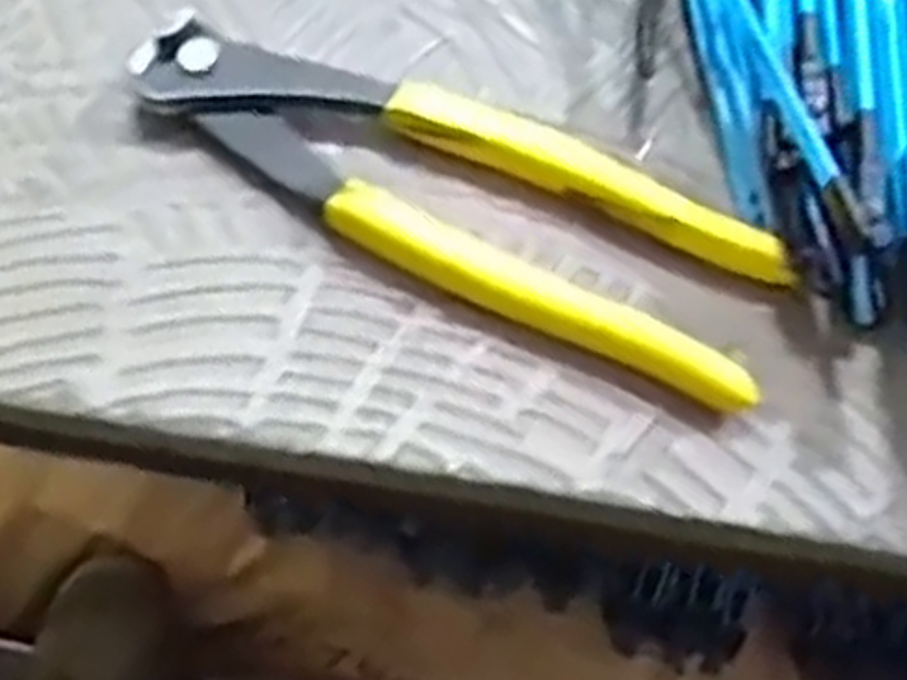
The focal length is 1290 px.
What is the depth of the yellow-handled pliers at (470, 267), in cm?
31.1
